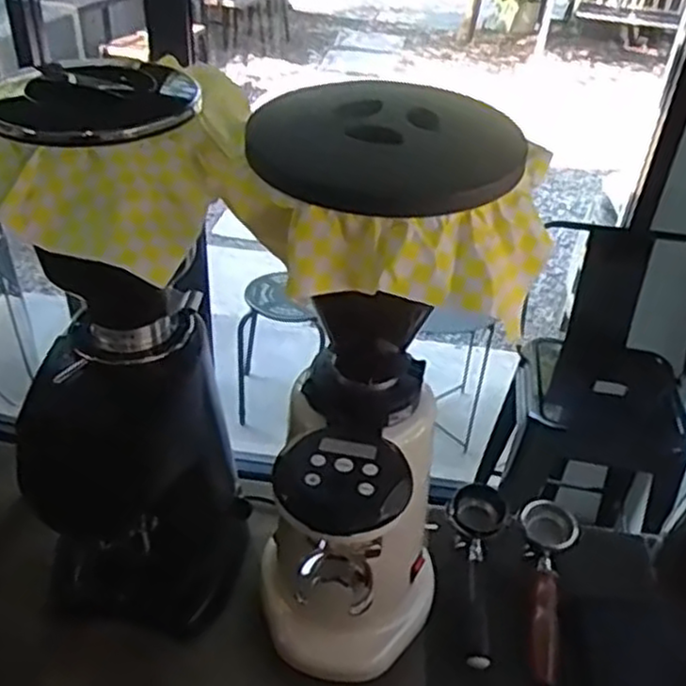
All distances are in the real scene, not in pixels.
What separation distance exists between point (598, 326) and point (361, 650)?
1016 millimetres

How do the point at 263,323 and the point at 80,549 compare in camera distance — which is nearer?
the point at 80,549

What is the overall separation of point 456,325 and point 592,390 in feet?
3.598

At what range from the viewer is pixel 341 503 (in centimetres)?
58.2

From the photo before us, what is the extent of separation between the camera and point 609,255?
152.4 cm

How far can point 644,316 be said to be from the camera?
152.7cm

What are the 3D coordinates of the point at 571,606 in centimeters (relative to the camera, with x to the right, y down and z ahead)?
(27.8, 32.0, 87.6)

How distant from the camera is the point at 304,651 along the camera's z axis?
2.677 ft

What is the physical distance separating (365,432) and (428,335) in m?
2.236

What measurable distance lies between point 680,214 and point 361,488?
1.254 m

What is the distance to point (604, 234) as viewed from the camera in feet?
4.970

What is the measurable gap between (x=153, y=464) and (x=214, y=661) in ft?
0.902

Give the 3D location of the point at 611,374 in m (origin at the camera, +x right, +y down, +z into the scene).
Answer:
(0.592, 0.068, 1.588)

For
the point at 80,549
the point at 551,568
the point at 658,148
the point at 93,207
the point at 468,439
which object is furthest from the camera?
the point at 468,439

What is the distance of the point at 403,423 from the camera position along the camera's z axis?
26.75 inches

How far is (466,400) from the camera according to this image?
263.3 centimetres

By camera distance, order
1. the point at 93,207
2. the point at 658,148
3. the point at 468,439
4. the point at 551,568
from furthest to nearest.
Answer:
the point at 468,439 → the point at 658,148 → the point at 551,568 → the point at 93,207

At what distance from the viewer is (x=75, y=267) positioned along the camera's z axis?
67.2 centimetres

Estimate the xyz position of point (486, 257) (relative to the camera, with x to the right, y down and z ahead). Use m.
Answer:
(0.095, -0.057, 0.474)

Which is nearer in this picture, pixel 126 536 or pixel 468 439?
pixel 126 536

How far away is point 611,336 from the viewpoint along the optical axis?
1.571 meters

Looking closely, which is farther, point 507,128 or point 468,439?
point 468,439

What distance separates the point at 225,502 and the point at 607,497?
1298mm
